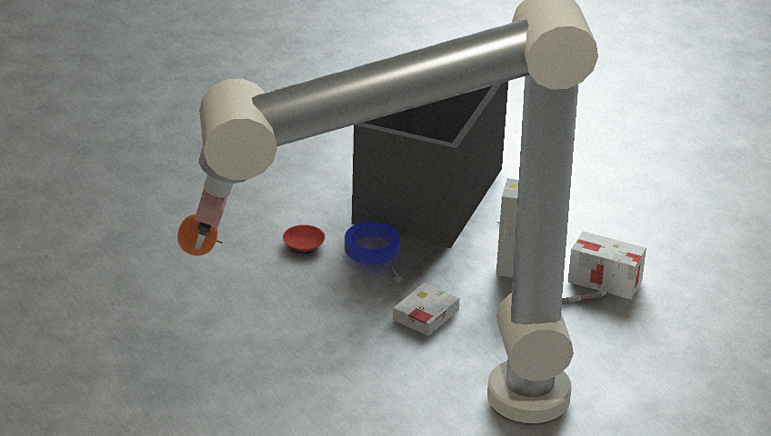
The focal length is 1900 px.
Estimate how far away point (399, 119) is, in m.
3.690
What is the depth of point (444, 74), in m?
2.761
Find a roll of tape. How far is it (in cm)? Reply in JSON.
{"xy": [372, 253], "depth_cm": 348.1}
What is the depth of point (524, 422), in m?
3.131
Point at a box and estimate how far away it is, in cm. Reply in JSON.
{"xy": [606, 264], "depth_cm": 340.7}
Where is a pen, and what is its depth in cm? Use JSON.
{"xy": [583, 297], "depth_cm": 341.2}
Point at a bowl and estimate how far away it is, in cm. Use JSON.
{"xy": [304, 237], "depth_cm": 355.1}
